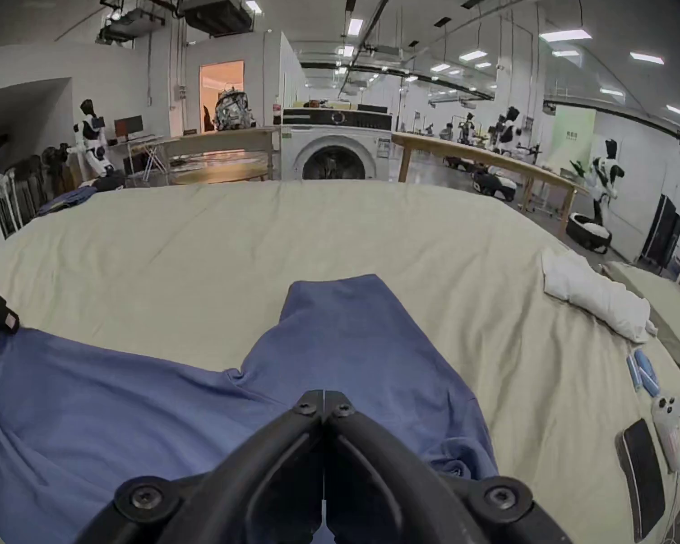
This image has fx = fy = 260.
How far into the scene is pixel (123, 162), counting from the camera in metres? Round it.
3.6 m.
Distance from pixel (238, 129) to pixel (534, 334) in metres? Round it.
1.7 m.
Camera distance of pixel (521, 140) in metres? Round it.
3.1 m.
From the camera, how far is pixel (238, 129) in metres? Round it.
1.3 m.
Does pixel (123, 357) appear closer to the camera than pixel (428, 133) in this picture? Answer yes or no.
Yes.
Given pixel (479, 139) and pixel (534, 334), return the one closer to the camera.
Pixel (534, 334).
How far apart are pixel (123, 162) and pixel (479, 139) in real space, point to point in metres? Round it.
8.0 m.
